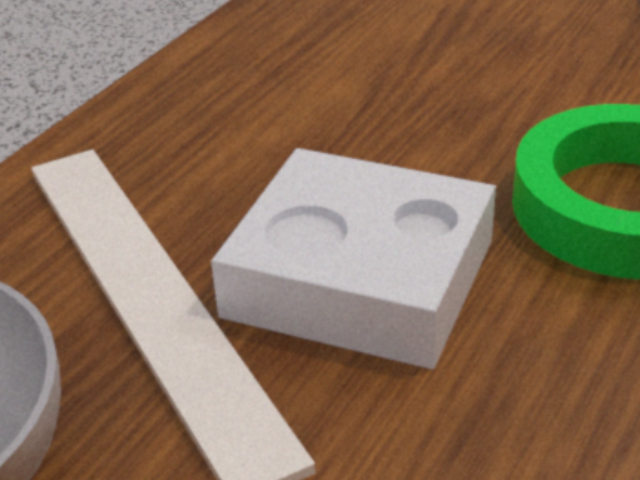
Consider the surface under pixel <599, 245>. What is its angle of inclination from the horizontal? 90 degrees.
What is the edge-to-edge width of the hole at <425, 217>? 2.8 cm.
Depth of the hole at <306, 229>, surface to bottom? 0.5 cm.
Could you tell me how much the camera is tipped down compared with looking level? 37 degrees.
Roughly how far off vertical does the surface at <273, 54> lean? 90 degrees.
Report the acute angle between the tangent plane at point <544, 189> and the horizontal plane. 1 degree.
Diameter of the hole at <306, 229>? 3.5 cm.
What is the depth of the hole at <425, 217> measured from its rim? 0.7 cm.
